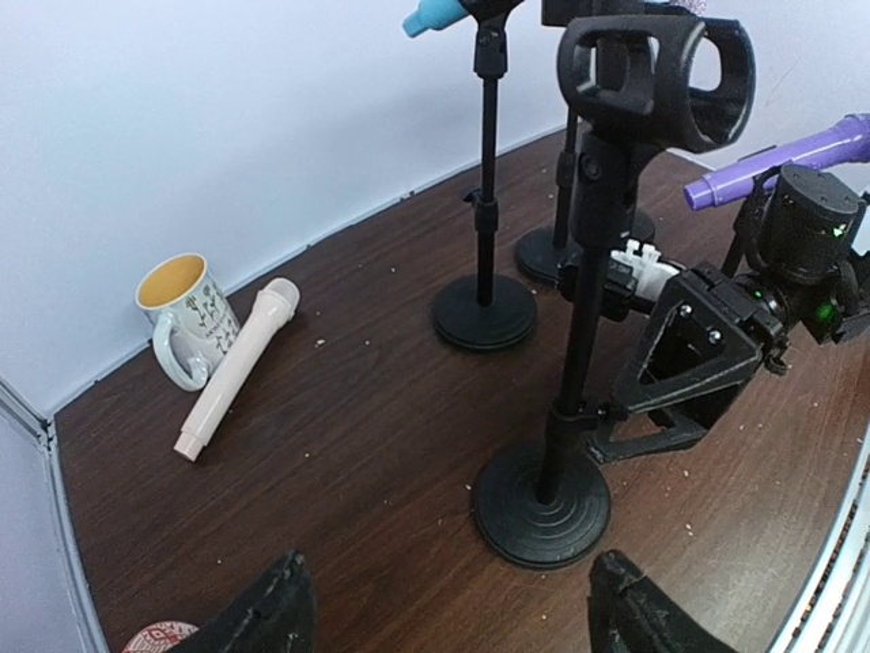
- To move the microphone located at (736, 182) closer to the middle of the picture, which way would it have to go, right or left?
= left
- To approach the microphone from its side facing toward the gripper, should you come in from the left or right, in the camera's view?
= left
